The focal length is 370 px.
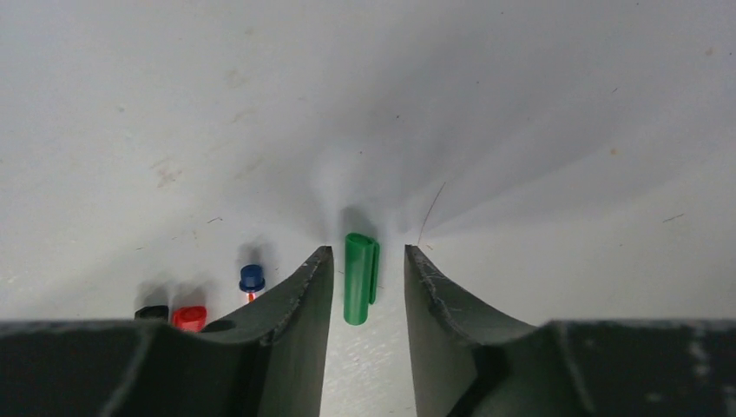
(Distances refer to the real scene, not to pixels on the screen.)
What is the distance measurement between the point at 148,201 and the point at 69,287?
56 mm

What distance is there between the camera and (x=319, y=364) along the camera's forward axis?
0.115m

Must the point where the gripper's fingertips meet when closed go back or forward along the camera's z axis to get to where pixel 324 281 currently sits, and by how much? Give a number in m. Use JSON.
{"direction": "back", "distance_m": 0.023}

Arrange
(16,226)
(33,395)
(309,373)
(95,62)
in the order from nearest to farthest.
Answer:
(33,395), (309,373), (95,62), (16,226)

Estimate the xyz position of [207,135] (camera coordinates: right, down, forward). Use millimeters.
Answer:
(-59, -27, 135)

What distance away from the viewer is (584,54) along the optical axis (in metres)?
0.134

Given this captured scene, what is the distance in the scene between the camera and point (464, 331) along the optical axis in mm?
67

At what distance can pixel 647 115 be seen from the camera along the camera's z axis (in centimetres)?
14.5

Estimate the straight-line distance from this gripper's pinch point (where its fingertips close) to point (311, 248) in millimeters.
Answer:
25

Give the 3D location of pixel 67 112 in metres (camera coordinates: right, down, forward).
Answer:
(-0.105, -0.033, 0.128)

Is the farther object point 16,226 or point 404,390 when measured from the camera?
point 404,390

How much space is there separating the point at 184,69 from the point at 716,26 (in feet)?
0.619

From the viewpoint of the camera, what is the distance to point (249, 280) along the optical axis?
0.150 meters

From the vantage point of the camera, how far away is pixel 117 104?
0.128 m

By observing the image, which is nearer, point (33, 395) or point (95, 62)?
point (33, 395)

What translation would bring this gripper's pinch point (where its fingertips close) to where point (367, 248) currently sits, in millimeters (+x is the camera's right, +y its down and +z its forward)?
(0, -3, 1)

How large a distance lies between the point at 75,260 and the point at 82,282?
0.036 feet

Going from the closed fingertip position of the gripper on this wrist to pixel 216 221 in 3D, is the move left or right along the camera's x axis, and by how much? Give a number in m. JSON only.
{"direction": "left", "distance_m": 0.060}

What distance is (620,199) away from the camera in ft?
0.522

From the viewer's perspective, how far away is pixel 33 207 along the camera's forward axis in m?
0.140

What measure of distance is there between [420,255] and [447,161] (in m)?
0.040

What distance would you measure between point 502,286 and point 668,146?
0.293 feet

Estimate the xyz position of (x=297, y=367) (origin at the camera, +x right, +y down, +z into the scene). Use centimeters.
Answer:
(-1.6, 3.5, 8.1)

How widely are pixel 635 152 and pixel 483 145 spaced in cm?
6.5

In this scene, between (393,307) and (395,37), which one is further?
(393,307)

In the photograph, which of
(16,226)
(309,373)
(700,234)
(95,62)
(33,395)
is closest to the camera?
(33,395)

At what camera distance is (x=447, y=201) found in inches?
6.03
